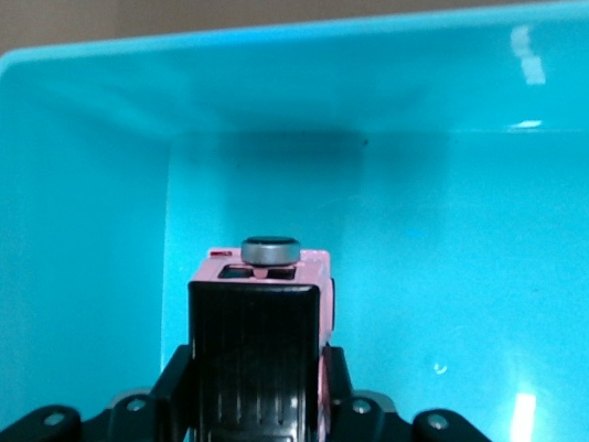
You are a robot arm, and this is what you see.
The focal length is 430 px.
[request] the depth at the little car located at [309, 275]? I need it in mm.
[reply] 141
[request] From the camera, how far is pixel [115, 183]? I need it in mm.
[reply] 202
[request] Estimate the extra distance from the camera to pixel [74, 19] compared with pixel [569, 120]. I need it in mm.
[reply] 81
[request] how far away is pixel [373, 103] from the little car located at [309, 275]
I need it in mm.
[reply] 79
[request] Which is further off, pixel [457, 400] or pixel [312, 77]?
[reply] pixel [457, 400]
[request] How far is pixel [373, 103] from where the picture was taken? I need it in mm.
[reply] 175
[request] Camera distance of pixel [88, 120]? I need it in mm.
[reply] 183
